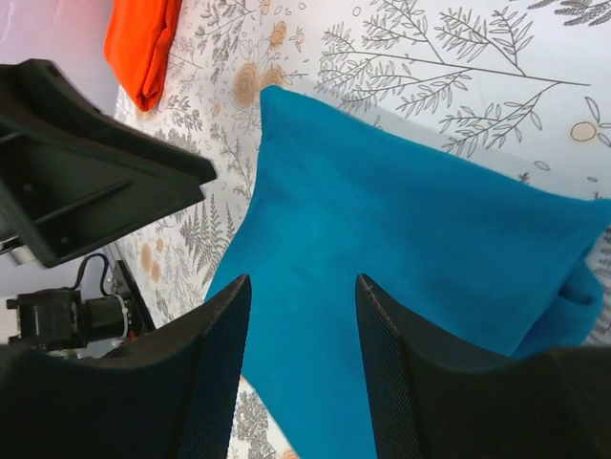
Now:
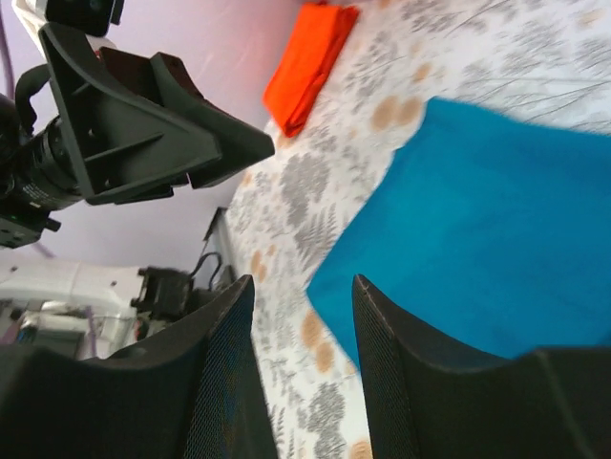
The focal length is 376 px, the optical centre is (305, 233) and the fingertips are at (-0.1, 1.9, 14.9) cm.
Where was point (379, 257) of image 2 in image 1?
[271, 268]
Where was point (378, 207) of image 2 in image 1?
[260, 210]
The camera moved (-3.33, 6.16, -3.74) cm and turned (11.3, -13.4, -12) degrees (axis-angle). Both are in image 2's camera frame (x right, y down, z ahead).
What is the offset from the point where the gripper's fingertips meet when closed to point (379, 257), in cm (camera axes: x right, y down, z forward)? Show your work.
Same point in image 1: (271, 268)
Lens distortion: small
With the camera's turn undone = (271, 268) rotated by (-11.3, 13.4, 12) degrees = (345, 346)
Parallax in y = 346 - 257 = 89 px
Pixels from centre = 346 - 233 = 113 px
Depth = (focal length × move down - pixels from centre × move ahead) / parallax = (376 × 6.16 - 113 × (-3.74)) / 89 = (2316.16 - (-422.62)) / 89 = 2738.78 / 89 = 30.8 cm
Right of the camera = (x - centre x) × depth / focal length = (379 - 305) × 30.8 / 376 = 6.1 cm
Down from the camera = (y - centre y) × depth / focal length = (257 - 233) × 30.8 / 376 = 2.0 cm
Offset = (right, down, depth) - fingertips = (6.1, 2.0, 30.8) - (-0.1, 1.9, 14.9) = (6.2, 0.1, 15.9) cm
Would the fingertips close on that exact spot? no
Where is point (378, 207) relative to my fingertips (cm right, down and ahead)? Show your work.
Same point in image 1: (260, 210)
Lens distortion: small
With the camera's turn undone = (260, 210) rotated by (-11.3, 13.4, 12) degrees = (346, 285)
Parallax in y = 285 - 207 = 78 px
Pixels from centre = 285 - 233 = 52 px
Depth = (focal length × move down - pixels from centre × move ahead) / parallax = (376 × 6.16 - 52 × (-3.74)) / 78 = (2316.16 - (-194.48)) / 78 = 2510.64 / 78 = 32.2 cm
Right of the camera = (x - centre x) × depth / focal length = (378 - 305) × 32.2 / 376 = 6.3 cm
Down from the camera = (y - centre y) × depth / focal length = (207 - 233) × 32.2 / 376 = -2.2 cm
Offset = (right, down, depth) - fingertips = (6.3, -2.2, 32.2) - (-0.1, 1.9, 14.9) = (6.4, -4.1, 17.3) cm
Would the fingertips close on that exact spot? no
